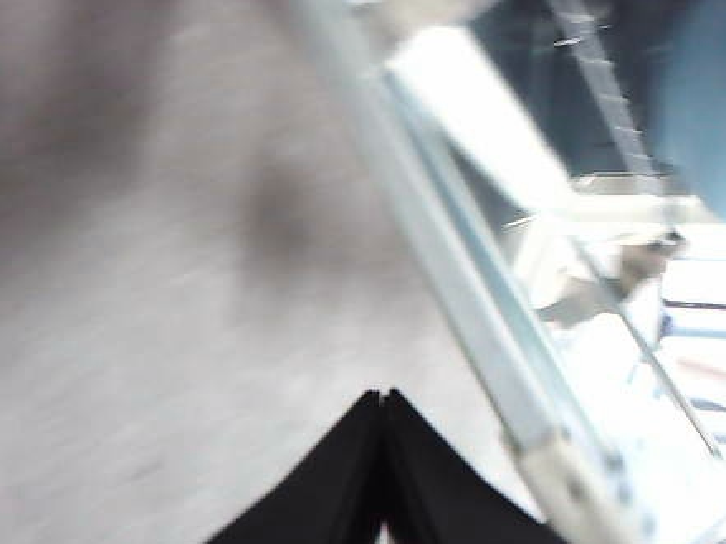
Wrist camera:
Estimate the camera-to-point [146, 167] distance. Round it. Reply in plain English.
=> From the lens, point [146, 167] is about 21cm away.
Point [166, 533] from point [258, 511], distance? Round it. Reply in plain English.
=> Point [258, 511] lies at a distance from point [166, 533] of about 14cm.
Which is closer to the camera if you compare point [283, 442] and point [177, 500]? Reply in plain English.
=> When point [283, 442] and point [177, 500] are compared by distance to the camera, the closer is point [177, 500].
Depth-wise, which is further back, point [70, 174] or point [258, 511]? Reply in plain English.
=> Looking at point [70, 174] and point [258, 511], the one further back is point [70, 174].
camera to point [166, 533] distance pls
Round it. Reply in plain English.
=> From the viewpoint of this photo, point [166, 533] is 22cm away.
